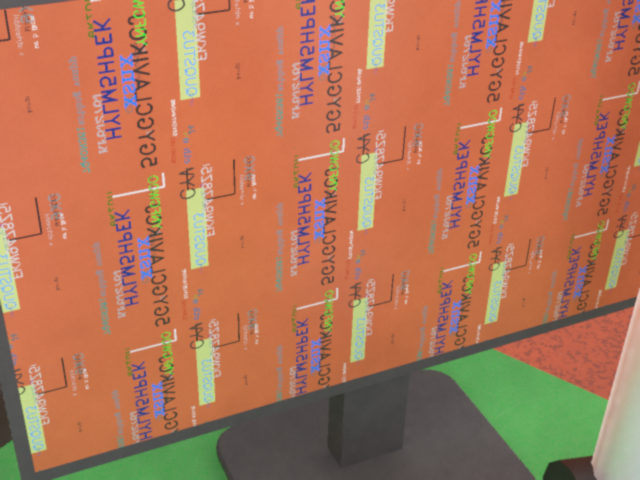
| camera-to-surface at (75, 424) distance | 60.4 cm |
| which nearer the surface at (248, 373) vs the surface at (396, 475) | the surface at (248, 373) |
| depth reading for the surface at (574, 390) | 85.0 cm |
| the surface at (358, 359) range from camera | 68.2 cm |
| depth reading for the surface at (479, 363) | 87.7 cm |
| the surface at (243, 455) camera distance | 76.3 cm |
